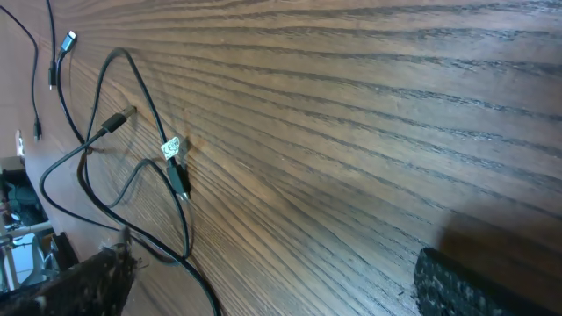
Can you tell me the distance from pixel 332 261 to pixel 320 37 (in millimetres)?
101

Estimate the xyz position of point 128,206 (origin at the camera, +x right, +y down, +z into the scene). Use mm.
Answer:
(-159, 53, 302)

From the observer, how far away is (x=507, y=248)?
88mm

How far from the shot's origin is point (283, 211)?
0.15m

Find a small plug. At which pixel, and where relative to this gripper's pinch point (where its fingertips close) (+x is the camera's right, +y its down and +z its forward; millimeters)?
[178, 179], offset (-72, -18, 112)

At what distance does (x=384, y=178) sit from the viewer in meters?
0.11

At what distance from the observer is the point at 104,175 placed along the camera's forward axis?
1.123ft

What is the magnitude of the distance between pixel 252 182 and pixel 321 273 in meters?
0.06

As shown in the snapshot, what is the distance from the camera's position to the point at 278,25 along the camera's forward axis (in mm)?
137

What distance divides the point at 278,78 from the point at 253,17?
3.7 centimetres

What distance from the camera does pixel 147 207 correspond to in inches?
10.58

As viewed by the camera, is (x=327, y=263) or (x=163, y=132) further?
(x=163, y=132)

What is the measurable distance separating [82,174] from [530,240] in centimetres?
47.7

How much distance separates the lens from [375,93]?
0.360 feet

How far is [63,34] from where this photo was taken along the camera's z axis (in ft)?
1.24

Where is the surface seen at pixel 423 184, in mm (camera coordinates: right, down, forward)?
(52, 10, 102)

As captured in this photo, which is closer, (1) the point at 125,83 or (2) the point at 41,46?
(1) the point at 125,83

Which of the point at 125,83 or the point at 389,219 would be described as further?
the point at 125,83
